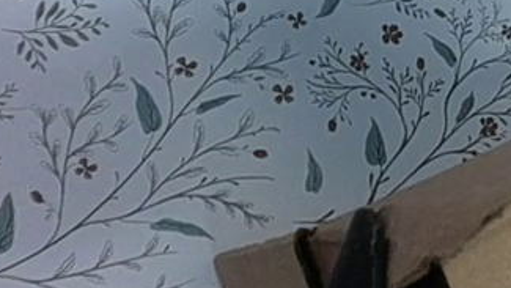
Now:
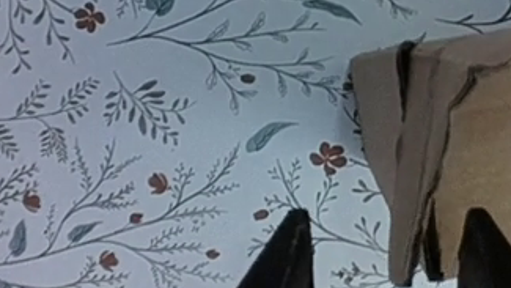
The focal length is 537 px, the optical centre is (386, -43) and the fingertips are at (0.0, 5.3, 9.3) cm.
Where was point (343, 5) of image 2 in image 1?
[193, 223]
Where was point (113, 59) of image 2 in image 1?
out of view
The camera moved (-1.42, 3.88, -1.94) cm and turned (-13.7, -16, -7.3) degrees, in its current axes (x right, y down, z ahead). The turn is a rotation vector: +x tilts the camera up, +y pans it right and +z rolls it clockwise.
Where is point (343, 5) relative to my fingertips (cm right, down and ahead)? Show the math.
Match in image 1: (193, 223)
Lens distortion: too large to triangulate
Depth ≈ 32.0 cm
Right of the camera = (x − centre x) × depth ÷ focal length = (343 − 386) × 32.0 ÷ 537 = -2.6 cm
Down from the camera = (y − centre y) × depth ÷ focal length = (5 − (-43)) × 32.0 ÷ 537 = 2.9 cm
From the fingertips = (right, down, depth) − fingertips = (-2.6, 2.9, 32.0) − (0.0, 5.3, 9.3) = (-2.6, -2.4, 22.7) cm
Would closing now pinch that exact spot? no
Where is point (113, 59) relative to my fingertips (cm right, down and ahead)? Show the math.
Match in image 1: out of view, so can't triangulate
Depth ≈ 28.0 cm
Right of the camera ≈ -15.8 cm
Down from the camera ≈ 5.9 cm
From the fingertips = (right, down, depth) − fingertips = (-15.8, 5.9, 28.0) − (0.0, 5.3, 9.3) = (-15.8, 0.6, 18.7) cm
Would closing now pinch that exact spot? no
